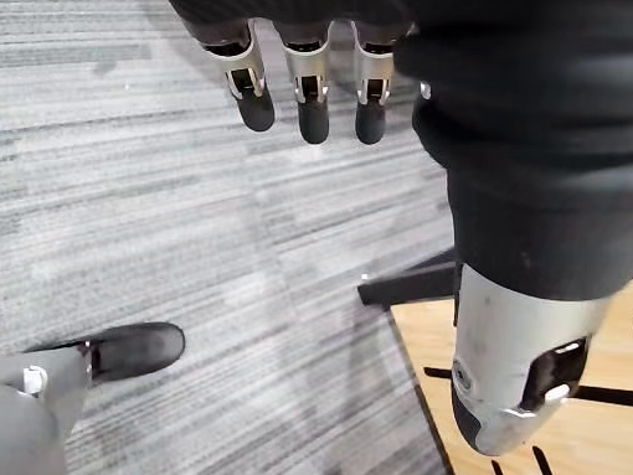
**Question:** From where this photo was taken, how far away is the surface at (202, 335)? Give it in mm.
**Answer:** The surface at (202, 335) sits about 611 millimeters away.

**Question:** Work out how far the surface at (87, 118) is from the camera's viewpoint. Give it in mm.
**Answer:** I'd say 628 millimeters.

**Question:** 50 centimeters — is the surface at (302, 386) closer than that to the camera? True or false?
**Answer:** False.

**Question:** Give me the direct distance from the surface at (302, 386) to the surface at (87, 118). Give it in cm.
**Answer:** I get 55.5 centimeters.

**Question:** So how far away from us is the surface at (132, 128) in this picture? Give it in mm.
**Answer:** Roughly 643 millimeters from the viewpoint.

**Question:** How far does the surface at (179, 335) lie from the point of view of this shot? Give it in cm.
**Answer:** 58.5 centimeters from the camera.

